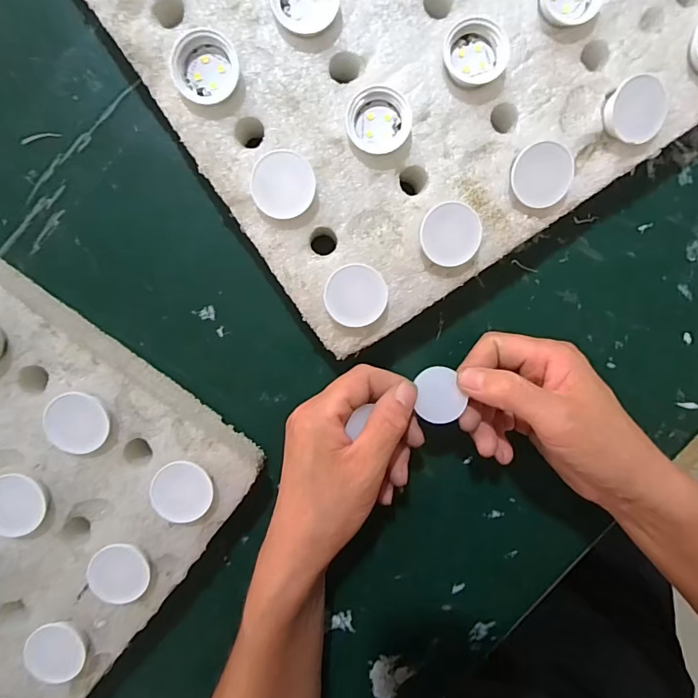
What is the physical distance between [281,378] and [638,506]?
0.219 m

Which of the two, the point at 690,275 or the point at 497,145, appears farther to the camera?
the point at 690,275

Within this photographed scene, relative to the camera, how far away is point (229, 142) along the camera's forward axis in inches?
9.35

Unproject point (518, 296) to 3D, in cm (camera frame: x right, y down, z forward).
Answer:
(11.5, -3.5, 29.6)

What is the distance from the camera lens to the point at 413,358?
0.295m

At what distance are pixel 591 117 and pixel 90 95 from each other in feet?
0.969

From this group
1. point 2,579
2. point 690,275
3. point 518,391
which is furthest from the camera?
point 690,275

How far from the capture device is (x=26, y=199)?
0.268 metres

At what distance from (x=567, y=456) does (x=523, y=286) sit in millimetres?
118

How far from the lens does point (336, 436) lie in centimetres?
23.5

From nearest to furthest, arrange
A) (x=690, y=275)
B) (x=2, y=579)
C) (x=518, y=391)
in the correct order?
1. (x=518, y=391)
2. (x=2, y=579)
3. (x=690, y=275)

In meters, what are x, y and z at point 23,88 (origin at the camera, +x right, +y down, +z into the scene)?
(-0.196, -0.157, 0.264)

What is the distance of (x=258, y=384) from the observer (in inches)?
11.48

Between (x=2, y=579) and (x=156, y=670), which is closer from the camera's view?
(x=2, y=579)

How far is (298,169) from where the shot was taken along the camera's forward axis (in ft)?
0.757

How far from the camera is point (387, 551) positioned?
12.27 inches

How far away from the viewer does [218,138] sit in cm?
23.7

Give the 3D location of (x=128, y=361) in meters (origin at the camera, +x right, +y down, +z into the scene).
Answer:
(-0.136, 0.007, 0.270)

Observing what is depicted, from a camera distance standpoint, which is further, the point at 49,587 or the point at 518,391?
the point at 49,587

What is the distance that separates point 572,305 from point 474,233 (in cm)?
10.5

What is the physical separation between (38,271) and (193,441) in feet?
0.482

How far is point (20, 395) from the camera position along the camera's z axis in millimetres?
246

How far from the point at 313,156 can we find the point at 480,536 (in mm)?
277
